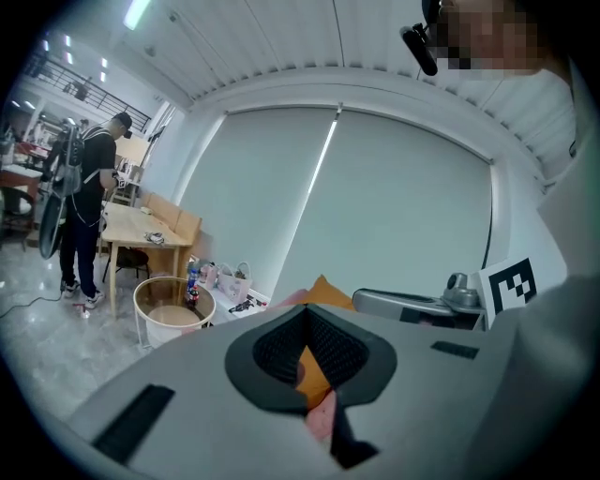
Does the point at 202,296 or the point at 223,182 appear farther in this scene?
the point at 223,182

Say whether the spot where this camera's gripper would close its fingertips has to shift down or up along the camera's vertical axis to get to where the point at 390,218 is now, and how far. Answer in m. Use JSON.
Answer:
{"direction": "up", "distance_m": 0.178}

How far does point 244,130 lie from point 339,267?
75.89 inches

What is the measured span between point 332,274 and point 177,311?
1.38 metres

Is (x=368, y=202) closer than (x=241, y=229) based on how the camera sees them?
Yes

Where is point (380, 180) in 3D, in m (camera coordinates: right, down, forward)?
(0.639, -0.445, 1.019)

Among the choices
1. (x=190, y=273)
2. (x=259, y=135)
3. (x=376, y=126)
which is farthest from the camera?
(x=259, y=135)

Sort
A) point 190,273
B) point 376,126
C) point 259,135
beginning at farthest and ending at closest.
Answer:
point 259,135
point 376,126
point 190,273

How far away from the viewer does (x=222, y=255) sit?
4.551 feet

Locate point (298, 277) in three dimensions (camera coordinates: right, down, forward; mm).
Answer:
(-23, 349, 1121)

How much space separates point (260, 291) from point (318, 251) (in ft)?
2.21

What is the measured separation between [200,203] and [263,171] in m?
0.96

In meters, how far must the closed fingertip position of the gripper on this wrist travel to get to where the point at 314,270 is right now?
1.02

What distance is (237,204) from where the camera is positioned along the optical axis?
1382 millimetres

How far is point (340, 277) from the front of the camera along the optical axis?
103.9cm

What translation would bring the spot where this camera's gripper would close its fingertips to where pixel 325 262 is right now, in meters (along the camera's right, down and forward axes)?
(0.182, 0.164, 0.970)

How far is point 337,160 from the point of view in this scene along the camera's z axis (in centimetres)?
113.2

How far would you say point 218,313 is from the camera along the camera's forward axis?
1.04 metres

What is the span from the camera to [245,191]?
4.497 ft

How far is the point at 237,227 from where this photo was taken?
1.36 m

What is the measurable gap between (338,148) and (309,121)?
1.652 feet

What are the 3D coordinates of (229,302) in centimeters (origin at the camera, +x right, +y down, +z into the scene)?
(-64.7, 60.4, 111.7)

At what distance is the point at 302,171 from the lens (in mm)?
1225

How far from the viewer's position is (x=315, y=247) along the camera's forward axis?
111.3 cm

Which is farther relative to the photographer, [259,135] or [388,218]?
[259,135]

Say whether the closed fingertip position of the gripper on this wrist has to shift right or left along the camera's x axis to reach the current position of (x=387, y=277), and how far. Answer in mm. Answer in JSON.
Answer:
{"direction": "right", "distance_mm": 637}

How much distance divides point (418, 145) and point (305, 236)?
4.388 feet
